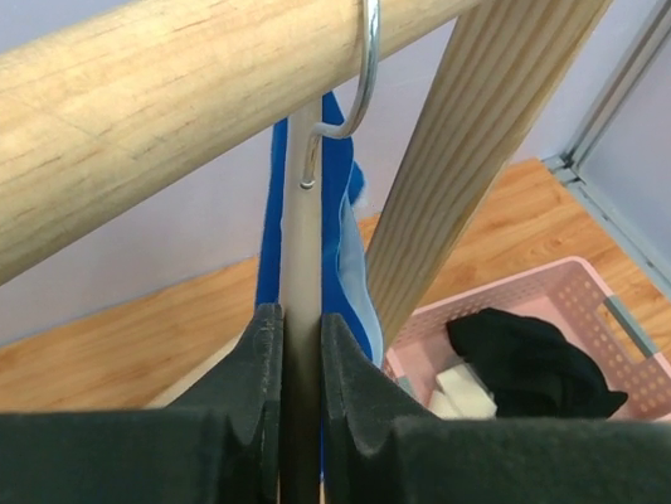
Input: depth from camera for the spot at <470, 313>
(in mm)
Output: 674 mm
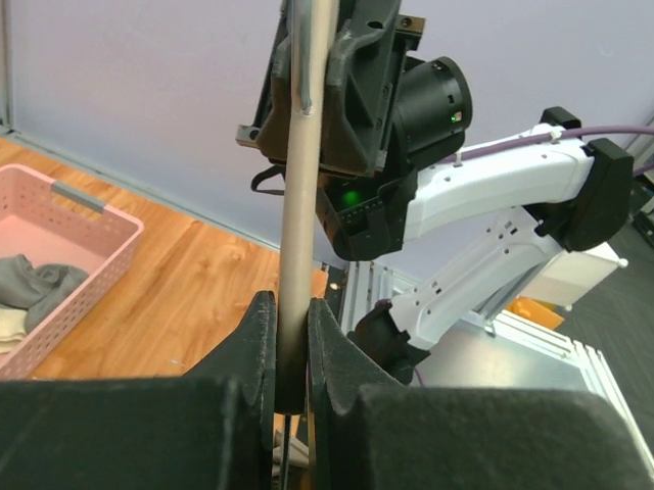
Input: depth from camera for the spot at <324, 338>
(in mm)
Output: 103 mm
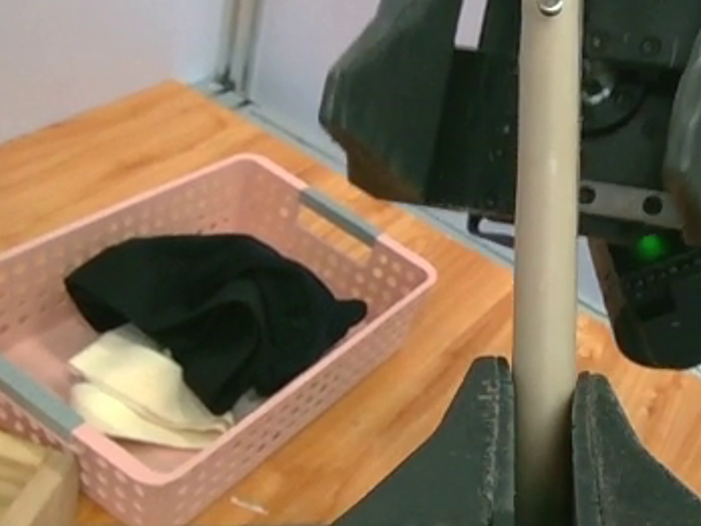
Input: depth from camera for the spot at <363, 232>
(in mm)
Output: 739 mm
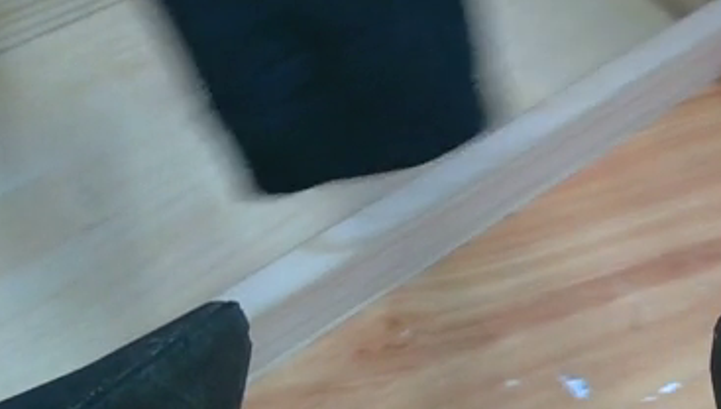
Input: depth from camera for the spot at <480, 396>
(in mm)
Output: 357 mm
